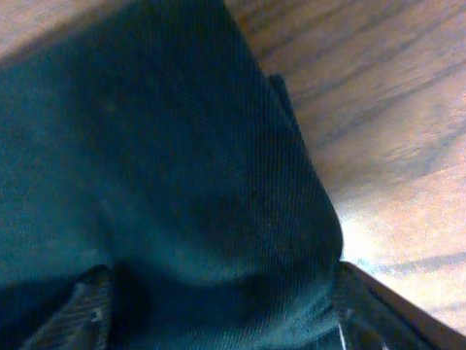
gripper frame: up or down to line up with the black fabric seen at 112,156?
It's up in the gripper's frame.

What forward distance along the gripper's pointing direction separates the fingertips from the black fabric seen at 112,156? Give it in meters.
The black fabric seen at 112,156 is 0.020 m ahead.

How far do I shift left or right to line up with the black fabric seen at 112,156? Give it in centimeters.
Looks like 3.4 cm left.

